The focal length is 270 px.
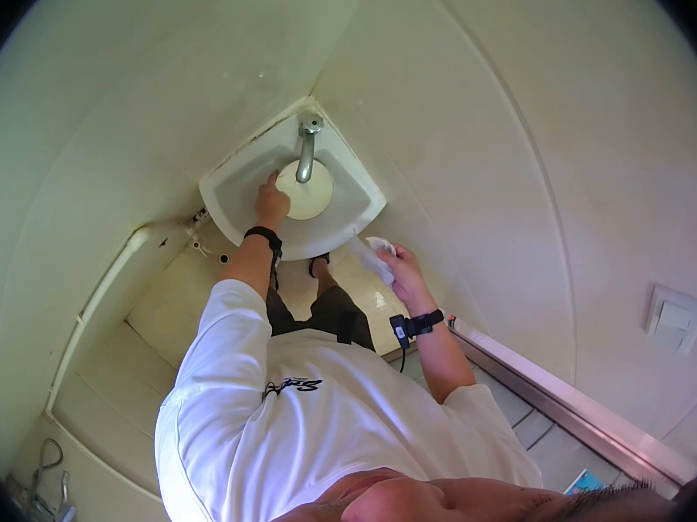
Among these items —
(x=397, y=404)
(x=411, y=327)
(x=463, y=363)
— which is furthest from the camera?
(x=411, y=327)

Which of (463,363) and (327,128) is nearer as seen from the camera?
(463,363)

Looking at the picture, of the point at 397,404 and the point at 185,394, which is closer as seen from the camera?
the point at 185,394

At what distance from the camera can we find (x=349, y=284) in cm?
135.2

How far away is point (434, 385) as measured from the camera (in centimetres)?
44.0

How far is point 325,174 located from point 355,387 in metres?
0.49

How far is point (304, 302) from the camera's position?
131.0cm

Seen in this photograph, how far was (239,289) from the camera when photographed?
345mm

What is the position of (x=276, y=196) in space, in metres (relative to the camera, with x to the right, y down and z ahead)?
(-0.156, -0.141, 0.559)

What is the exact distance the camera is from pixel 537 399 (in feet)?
2.71

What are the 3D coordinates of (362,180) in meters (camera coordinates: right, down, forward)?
(0.033, -0.190, 0.611)

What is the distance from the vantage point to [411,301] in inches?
20.04

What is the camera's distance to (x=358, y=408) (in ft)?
0.90

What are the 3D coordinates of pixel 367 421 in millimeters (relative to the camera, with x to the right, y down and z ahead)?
(22, 176, 256)

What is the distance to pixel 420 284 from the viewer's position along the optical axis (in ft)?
1.65

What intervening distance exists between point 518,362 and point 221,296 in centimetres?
134.5

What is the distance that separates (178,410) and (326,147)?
0.56 metres

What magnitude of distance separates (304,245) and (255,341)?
1.140ft

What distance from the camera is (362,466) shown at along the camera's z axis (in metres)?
0.18

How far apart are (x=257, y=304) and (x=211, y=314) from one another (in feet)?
0.24

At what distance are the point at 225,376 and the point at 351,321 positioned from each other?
14.95 inches

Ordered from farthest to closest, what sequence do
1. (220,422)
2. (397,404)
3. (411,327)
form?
(411,327) → (397,404) → (220,422)
